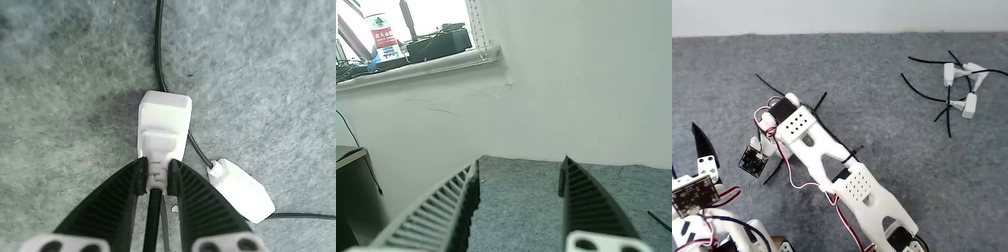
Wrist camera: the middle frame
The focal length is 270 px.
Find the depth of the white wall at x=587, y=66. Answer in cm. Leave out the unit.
50.0

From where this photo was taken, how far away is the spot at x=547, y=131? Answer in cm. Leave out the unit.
59.4

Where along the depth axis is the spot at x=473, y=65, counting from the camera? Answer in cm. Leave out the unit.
63.6

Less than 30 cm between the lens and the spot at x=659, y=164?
nope

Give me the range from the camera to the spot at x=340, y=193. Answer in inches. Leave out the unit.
47.7

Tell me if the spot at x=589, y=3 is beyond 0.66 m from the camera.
nope

